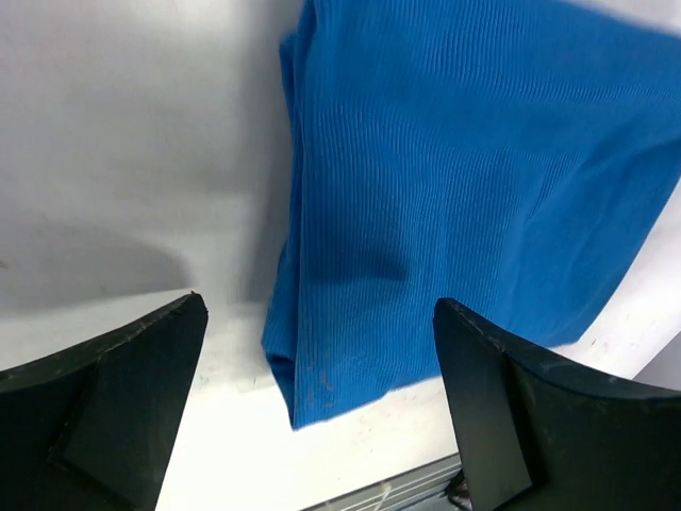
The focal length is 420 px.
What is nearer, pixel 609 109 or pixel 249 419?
pixel 609 109

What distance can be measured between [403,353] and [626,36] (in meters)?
0.149

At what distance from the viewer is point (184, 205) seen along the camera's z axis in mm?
138

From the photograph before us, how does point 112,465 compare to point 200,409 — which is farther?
point 200,409

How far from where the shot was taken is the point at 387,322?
0.170 meters

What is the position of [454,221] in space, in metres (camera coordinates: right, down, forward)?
(0.048, -0.015, 0.164)

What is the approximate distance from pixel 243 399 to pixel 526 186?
170 mm

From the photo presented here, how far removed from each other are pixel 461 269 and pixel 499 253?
0.061ft

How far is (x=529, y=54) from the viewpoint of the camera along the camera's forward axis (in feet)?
0.452

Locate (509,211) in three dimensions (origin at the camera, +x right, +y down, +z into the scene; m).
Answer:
(0.072, -0.020, 0.170)

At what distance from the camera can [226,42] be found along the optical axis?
0.113 m

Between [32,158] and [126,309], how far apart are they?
0.062 metres

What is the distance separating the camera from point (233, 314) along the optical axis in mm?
178

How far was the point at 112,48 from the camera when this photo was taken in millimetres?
103

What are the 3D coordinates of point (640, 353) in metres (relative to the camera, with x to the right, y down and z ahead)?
(0.426, 0.131, 0.572)

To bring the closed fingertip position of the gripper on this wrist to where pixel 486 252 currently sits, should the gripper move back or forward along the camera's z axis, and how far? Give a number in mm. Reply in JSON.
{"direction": "forward", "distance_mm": 27}

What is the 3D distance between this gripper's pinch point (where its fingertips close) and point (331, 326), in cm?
1.4

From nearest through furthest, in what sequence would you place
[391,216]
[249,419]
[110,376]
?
[110,376], [391,216], [249,419]

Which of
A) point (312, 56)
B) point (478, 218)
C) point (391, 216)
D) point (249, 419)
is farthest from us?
point (249, 419)

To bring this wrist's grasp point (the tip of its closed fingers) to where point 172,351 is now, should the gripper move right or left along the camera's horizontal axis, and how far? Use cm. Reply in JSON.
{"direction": "left", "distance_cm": 4.2}

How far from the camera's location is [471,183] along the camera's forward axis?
159mm

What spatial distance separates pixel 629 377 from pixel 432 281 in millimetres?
648

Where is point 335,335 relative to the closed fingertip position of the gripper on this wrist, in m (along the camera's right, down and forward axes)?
(0.007, 0.013, 0.013)

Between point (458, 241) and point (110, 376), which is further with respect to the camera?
point (458, 241)

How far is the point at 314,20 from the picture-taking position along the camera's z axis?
0.110 m

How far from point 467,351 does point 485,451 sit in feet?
0.081

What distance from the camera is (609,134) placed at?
17.6cm
